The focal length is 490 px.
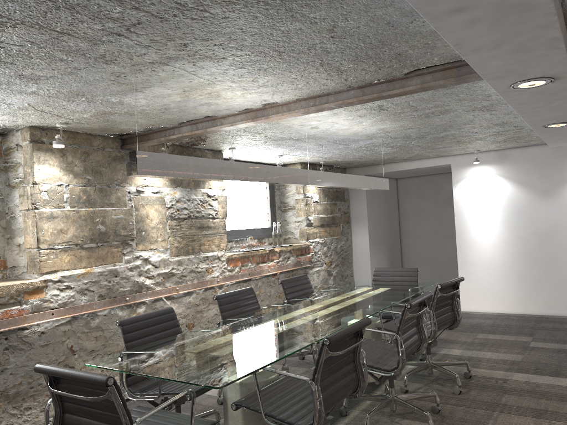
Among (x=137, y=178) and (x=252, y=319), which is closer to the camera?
(x=252, y=319)

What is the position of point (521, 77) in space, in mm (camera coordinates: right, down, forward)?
(1172, -667, 2420)

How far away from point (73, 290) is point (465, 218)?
509cm

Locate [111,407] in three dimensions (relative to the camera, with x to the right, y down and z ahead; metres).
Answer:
(-0.67, 0.76, 1.92)

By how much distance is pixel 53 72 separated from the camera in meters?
2.34

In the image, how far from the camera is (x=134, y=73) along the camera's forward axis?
2.44m

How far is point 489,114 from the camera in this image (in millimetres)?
4038

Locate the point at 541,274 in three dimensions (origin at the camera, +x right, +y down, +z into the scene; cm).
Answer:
(326, 78, 620)

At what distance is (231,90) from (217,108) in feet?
1.42

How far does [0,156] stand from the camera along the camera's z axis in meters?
3.61

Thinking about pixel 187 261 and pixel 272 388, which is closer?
pixel 272 388

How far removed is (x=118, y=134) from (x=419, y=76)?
99.1 inches

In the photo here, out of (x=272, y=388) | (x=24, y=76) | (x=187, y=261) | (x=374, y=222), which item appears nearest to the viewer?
(x=24, y=76)

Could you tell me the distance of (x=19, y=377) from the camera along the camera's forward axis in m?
3.25

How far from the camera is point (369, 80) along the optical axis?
2.81m

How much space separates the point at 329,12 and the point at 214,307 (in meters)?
3.59

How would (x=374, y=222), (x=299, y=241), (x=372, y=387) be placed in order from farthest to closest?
(x=374, y=222) > (x=299, y=241) > (x=372, y=387)

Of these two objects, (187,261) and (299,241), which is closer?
(187,261)

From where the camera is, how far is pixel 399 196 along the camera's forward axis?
8.61 m

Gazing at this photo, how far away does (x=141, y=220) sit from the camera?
13.8 feet

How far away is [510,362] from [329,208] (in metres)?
3.31

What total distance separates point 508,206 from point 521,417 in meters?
3.75

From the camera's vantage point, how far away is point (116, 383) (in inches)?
72.5
